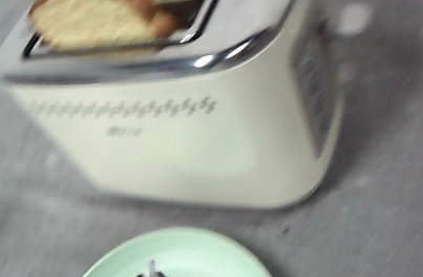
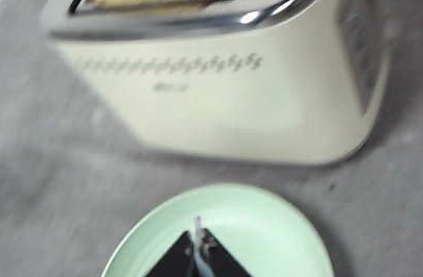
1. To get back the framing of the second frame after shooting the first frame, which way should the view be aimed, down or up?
Down
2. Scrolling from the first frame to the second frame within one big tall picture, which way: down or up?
Down
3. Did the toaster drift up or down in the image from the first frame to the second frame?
Up
